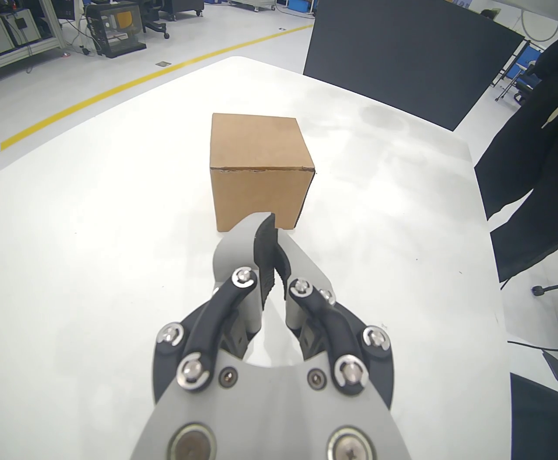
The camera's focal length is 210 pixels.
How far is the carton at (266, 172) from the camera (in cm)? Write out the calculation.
Real size ≈ 8.1 cm
Edge pixels: (210, 172), (314, 172)
Apparent size = 314 - 210 = 104 px
Distance from the camera = focal length * real size / apparent size = 210 * 8.1 / 104 = 16.4 cm
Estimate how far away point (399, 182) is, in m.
0.31
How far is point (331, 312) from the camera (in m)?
0.07
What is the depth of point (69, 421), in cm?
11.8
